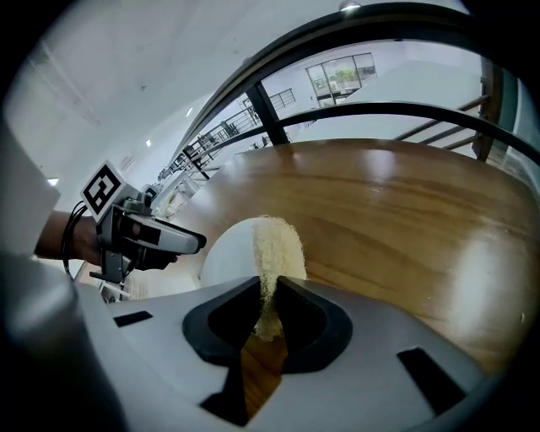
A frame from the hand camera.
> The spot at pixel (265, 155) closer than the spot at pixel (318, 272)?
No.
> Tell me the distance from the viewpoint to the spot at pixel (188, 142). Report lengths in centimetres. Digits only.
95.8
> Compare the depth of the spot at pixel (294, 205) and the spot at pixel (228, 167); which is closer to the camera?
spot at pixel (294, 205)
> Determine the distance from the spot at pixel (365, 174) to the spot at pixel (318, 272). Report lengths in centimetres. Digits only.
16.9
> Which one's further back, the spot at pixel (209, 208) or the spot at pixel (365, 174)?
spot at pixel (209, 208)
